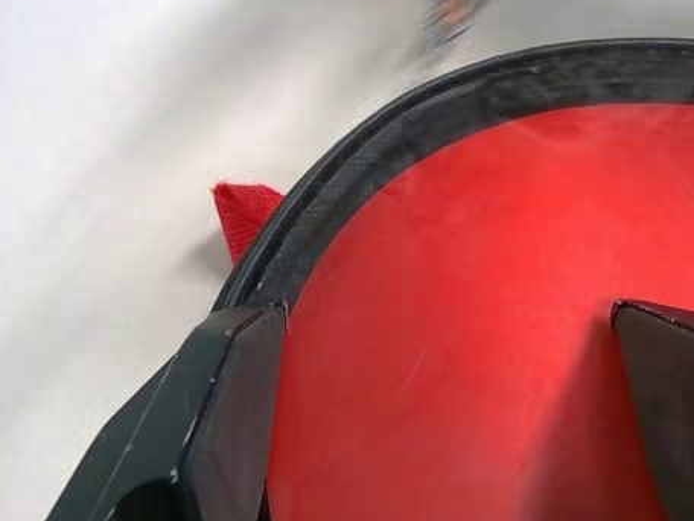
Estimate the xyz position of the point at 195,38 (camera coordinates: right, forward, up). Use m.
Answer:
(-0.043, 0.179, 0.064)

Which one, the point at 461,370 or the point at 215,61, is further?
the point at 215,61

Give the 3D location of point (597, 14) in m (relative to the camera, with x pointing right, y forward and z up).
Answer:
(0.070, 0.162, 0.069)

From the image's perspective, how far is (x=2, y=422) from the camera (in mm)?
120

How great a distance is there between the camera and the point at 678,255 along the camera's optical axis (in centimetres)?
11.0

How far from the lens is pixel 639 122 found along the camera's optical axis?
127mm

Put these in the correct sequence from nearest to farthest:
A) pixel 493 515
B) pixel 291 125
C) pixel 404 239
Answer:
pixel 493 515 → pixel 404 239 → pixel 291 125

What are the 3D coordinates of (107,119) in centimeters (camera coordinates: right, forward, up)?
(-6.3, 16.4, 3.7)

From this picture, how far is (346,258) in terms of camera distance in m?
0.116

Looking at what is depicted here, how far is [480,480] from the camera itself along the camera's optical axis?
0.093 meters

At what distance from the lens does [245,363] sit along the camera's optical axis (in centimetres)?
8.2

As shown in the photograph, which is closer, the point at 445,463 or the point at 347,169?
the point at 445,463

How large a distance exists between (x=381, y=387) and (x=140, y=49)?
13.0 cm

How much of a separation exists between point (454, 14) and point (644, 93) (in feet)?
0.206

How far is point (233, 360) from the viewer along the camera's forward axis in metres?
0.076

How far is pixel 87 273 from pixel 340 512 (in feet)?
0.265

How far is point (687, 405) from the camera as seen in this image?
3.00 inches

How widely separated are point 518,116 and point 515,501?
3.22 inches

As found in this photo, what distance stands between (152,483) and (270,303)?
49 mm

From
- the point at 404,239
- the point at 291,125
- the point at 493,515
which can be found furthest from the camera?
the point at 291,125

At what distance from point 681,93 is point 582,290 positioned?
57 mm

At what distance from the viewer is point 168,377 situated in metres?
0.072

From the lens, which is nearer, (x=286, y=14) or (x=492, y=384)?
(x=492, y=384)
